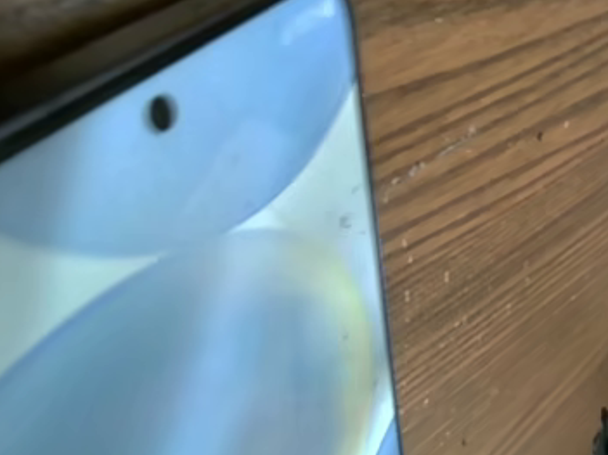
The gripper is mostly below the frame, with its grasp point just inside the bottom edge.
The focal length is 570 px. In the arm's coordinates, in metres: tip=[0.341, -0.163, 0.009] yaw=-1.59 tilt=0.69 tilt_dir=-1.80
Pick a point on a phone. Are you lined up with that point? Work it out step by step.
Phone: pixel (111, 381)
Where the gripper would land if lowered straight down: (312, 378)
Offset right in the picture ≈ -0.032 m
Offset up in the picture ≈ 0.024 m
Picture right, in the arm's axes = (cos(yaw), sin(yaw)) = (cos(-1.59), sin(-1.59)) = (-0.019, -1.000)
Picture up, in the arm's axes = (-sin(yaw), cos(yaw)) = (1.000, -0.019)
Move = offset right * picture right + offset up * picture up = -0.032 * (-0.019, -1.000) + 0.024 * (1.000, -0.019) = (0.025, 0.032) m
New position = tip + move = (0.341, -0.163) + (0.025, 0.032) = (0.366, -0.131) m
Distance to move = sqrt(0.025^2 + 0.032^2) = 0.041 m
Lined up (within 0.02 m)? 0.041 >= 0.02, so no
